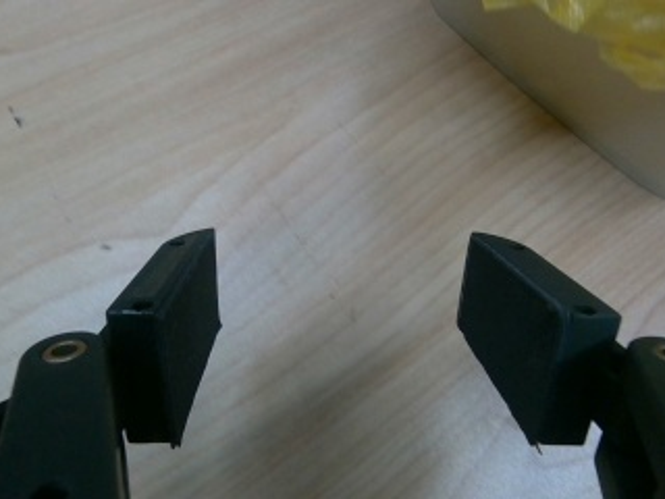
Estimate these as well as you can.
Question: What's the range from the camera to the surface at [104, 406] in centimetres? Answer in a sentence.
Answer: The surface at [104, 406] sits about 5.6 cm away.

Question: Need depth of the surface at [343, 55] from the camera. [centimetres] Tell me briefly.
Answer: 17.7 cm.

Question: Identify the one closer to the camera: the surface at [526, 327] or the surface at [215, 366]. Answer in a sentence.
Answer: That's the surface at [526, 327].

Question: Given 30 cm, is the surface at [400, 250] nearer the camera than that? Reply YES or NO.
Answer: YES

Question: Determine the distance from the surface at [343, 55] to the surface at [306, 107]. [centimetres] Answer in a sentence.
Answer: I get 2.9 cm.

Question: Straight-line distance, the surface at [526, 327] to the surface at [44, 138] in centimetres? Tell me briefly.
Answer: Around 16.7 cm.

